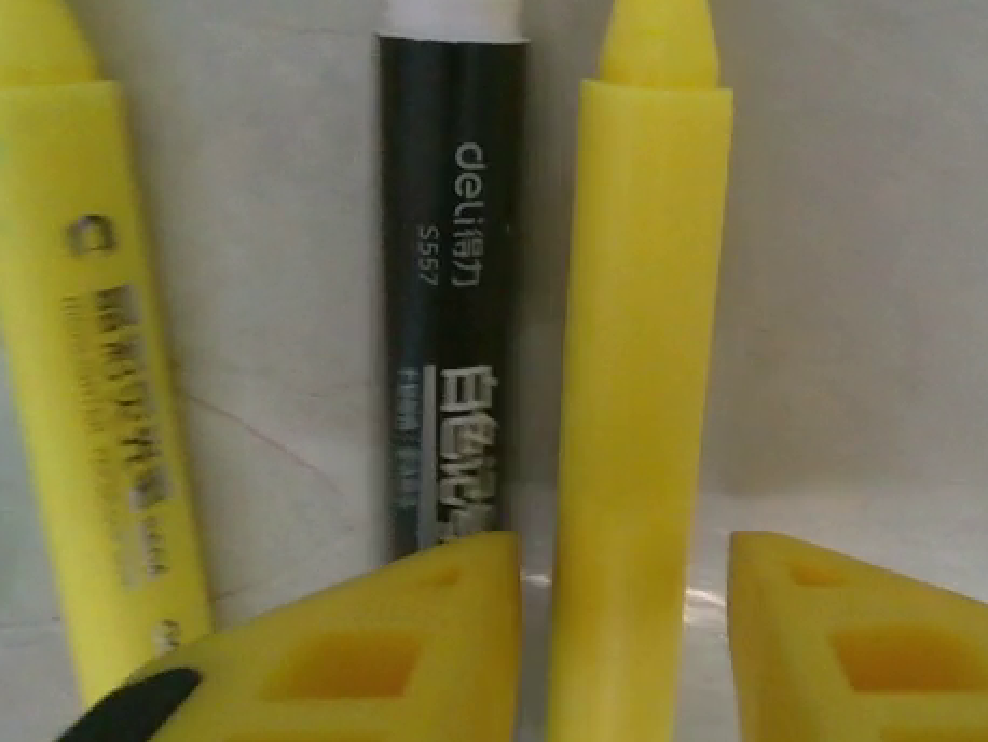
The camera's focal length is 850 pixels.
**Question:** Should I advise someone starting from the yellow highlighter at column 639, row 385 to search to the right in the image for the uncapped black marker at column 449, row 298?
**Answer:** no

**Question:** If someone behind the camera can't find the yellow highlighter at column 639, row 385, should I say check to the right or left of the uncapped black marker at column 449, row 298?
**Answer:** right

